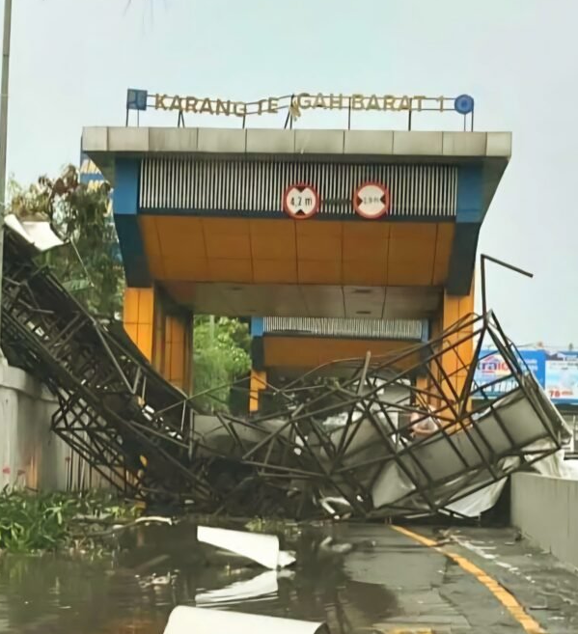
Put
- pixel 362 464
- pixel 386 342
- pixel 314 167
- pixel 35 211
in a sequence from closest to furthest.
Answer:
1. pixel 362 464
2. pixel 314 167
3. pixel 35 211
4. pixel 386 342

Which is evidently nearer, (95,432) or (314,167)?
(95,432)

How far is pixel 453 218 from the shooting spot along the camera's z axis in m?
32.3

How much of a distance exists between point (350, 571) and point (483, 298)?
10.6 m

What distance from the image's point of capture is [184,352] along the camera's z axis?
43.3m

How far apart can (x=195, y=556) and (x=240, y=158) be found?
18.2 metres

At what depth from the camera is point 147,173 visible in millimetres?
32533

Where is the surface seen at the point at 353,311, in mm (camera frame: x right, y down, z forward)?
(2134, -192, 44294)

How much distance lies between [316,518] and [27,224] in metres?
7.82

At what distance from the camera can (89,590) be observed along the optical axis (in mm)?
11715

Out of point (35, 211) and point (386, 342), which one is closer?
point (35, 211)

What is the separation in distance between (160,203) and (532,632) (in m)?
23.8

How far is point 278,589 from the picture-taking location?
12.2 meters

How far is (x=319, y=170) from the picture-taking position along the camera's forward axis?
3240cm

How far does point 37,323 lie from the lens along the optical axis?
23852 millimetres

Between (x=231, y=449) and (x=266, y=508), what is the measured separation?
126 cm

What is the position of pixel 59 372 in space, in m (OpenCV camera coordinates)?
(-4.05, 0.99, 23.44)

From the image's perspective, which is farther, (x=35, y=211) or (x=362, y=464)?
(x=35, y=211)

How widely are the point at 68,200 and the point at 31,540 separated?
30.1 meters

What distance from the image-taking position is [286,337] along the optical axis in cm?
5648

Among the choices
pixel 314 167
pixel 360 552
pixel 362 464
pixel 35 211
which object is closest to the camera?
pixel 360 552

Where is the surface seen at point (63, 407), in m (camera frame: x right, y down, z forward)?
(-4.15, 1.67, 24.48)

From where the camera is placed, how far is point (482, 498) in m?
24.2
